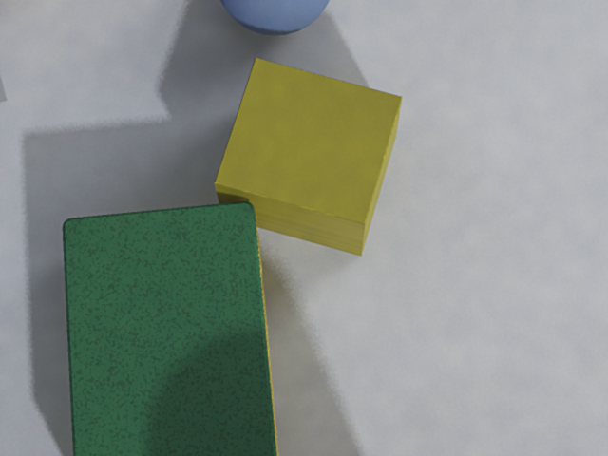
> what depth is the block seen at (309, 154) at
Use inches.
17.0 inches.
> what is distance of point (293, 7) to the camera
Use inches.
17.9 inches.
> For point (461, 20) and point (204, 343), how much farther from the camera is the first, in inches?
2.7 inches.
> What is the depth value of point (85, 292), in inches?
16.7 inches.
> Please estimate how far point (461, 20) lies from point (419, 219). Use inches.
3.1 inches.
